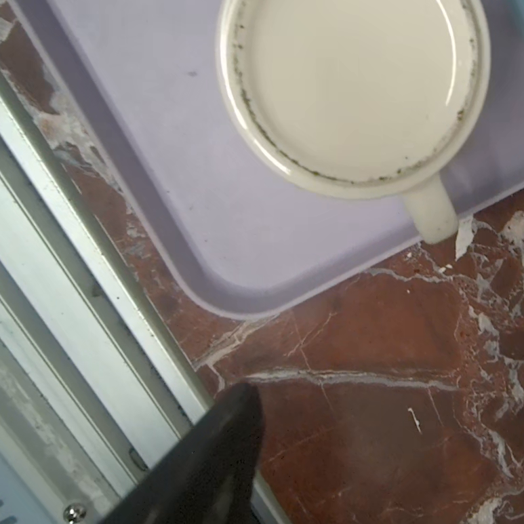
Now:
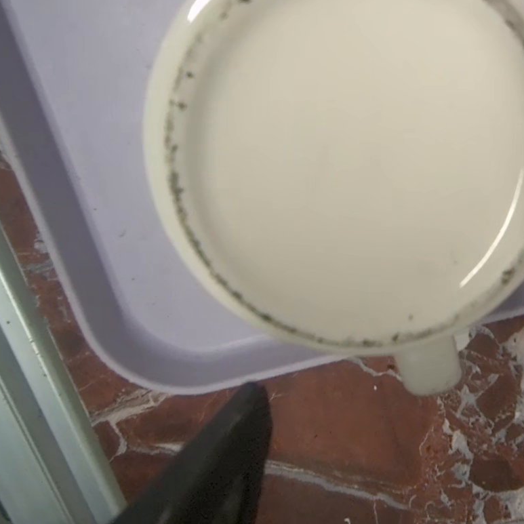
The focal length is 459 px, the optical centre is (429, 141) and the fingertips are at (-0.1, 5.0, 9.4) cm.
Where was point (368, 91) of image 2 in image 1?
[348, 16]
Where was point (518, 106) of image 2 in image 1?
[441, 3]
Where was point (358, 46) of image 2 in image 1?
out of view
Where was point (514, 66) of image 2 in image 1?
out of view
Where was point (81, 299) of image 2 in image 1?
[174, 262]
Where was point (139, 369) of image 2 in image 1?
[229, 307]
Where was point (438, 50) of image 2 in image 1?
out of view
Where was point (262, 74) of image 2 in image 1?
[284, 19]
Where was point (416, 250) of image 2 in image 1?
[400, 111]
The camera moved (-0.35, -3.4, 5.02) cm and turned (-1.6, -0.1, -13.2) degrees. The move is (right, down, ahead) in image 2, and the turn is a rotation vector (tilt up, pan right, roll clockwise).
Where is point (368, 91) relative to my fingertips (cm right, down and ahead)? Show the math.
In image 1: (348, 16)
Lens distortion: small, but non-square pixels can throw off triangulation
Depth by eye ~ 8.3 cm
Right of the camera = (x - centre x) * depth / focal length = (368 - 429) * 8.3 / 459 = -1.1 cm
Down from the camera = (y - centre y) * depth / focal length = (91 - 141) * 8.3 / 459 = -0.9 cm
From the fingertips = (right, down, depth) - fingertips = (-1.1, -0.9, 8.3) - (-0.1, 5.0, 9.4) = (-1.0, -5.9, -1.1) cm
Would the fingertips close on that exact spot? no
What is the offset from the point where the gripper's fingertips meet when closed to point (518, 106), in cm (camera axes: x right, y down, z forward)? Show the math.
In image 1: (441, 3)
Lens distortion: small, but non-square pixels can throw off triangulation
Depth by eye ~ 8.6 cm
Right of the camera = (x - centre x) * depth / focal length = (518 - 429) * 8.6 / 459 = 1.7 cm
Down from the camera = (y - centre y) * depth / focal length = (106 - 141) * 8.6 / 459 = -0.7 cm
From the fingertips = (right, down, depth) - fingertips = (1.7, -0.7, 8.6) - (-0.1, 5.0, 9.4) = (1.8, -5.7, -0.8) cm
Would the fingertips close on that exact spot? no
